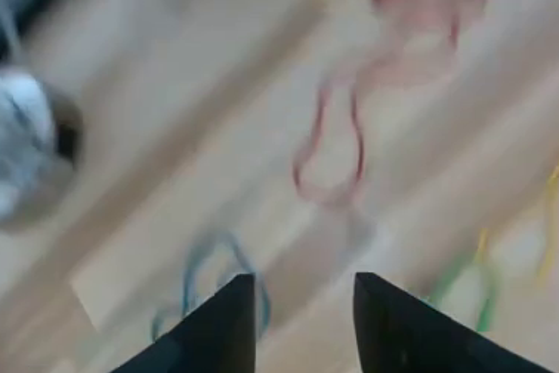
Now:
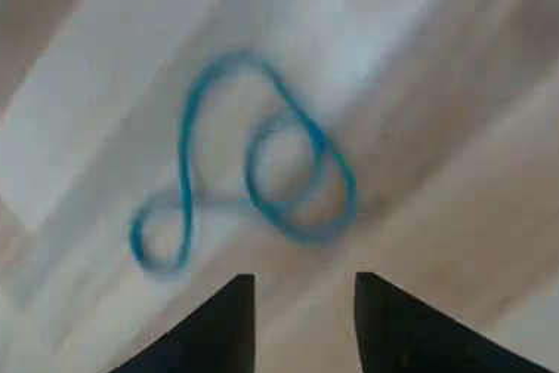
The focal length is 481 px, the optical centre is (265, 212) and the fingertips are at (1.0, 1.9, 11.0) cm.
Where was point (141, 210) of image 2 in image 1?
[158, 316]
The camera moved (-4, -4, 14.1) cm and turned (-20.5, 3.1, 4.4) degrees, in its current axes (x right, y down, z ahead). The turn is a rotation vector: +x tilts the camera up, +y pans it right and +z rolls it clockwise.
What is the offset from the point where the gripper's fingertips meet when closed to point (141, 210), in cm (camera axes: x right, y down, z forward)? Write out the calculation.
Same point in image 1: (158, 316)
Lens distortion: small
Without the rotation = (158, 316) rotated by (20.5, -3.1, -4.4) degrees = (134, 151)
Disparity in y = 151 - 210 = -59 px
Pixels from centre = 151 - 212 = -61 px
Depth = (focal length · move down - pixels from centre · move ahead) / disparity = (481 · (-4) - (-61) · 14.1) / (-59) = (-1924 - (-860.1)) / (-59) = -1063.9 / (-59) = 18.0 cm
Right of the camera = (x - centre x) · depth / focal length = (141 - 265) · 18.0 / 481 = -4.6 cm
Down from the camera = (y - centre y) · depth / focal length = (210 - 212) · 18.0 / 481 = -0.1 cm
From the fingertips = (right, down, depth) - fingertips = (-4.6, -0.1, 18.0) - (1.0, 1.9, 11.0) = (-5.6, -2.0, 7.0) cm
Between the fingers? no
